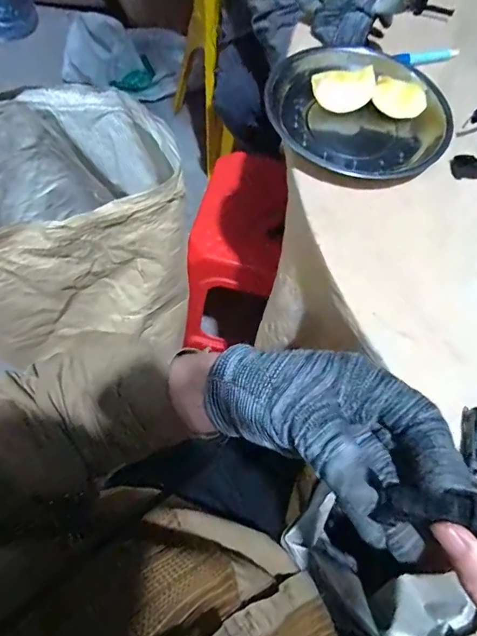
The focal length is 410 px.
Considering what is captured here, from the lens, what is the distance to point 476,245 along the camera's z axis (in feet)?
1.275

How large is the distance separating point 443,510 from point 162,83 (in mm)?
1917

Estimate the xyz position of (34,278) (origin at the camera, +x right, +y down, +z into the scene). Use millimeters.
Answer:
(-277, -54, 561)

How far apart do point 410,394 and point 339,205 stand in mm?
245

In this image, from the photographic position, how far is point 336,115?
0.464 metres

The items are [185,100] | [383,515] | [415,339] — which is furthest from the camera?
[185,100]

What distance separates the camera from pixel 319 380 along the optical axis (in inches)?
8.20

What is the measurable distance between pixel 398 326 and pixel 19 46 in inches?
87.30

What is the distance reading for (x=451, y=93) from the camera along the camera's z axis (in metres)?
0.476

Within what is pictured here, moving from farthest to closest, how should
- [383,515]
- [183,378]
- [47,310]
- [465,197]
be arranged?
[47,310], [465,197], [183,378], [383,515]

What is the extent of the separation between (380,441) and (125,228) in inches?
16.80

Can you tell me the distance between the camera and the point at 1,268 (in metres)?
0.536

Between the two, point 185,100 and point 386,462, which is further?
point 185,100

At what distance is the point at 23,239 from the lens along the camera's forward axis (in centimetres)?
50.9

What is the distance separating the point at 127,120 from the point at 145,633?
63.5 cm

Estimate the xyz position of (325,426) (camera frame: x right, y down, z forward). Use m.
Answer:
(0.041, 0.051, 0.194)

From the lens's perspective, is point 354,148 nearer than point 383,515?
No

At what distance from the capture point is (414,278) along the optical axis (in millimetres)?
373

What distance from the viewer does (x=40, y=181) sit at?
73.1 cm

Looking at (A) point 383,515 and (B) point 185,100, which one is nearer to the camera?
(A) point 383,515

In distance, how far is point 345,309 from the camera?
35.2 centimetres

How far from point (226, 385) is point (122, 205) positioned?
13.65 inches

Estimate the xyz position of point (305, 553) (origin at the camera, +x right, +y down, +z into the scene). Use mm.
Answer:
(81, 285, 502)
